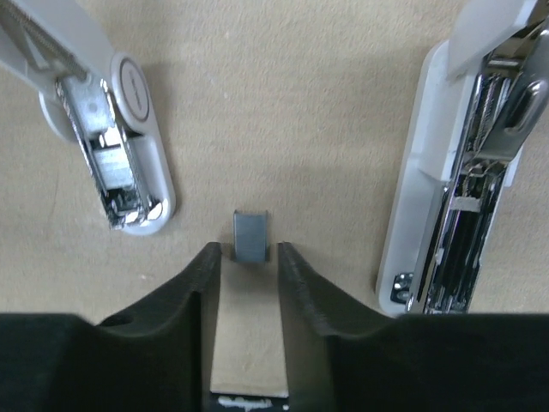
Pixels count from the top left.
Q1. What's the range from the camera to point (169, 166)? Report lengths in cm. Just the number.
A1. 14.5

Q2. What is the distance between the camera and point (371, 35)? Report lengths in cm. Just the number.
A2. 12.9

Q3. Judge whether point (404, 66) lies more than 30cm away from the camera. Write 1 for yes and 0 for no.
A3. 0

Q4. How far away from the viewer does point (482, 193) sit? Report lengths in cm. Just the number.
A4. 11.5

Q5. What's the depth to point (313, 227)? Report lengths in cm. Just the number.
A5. 15.1

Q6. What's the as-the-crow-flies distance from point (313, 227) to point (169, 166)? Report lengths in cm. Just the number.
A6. 6.2

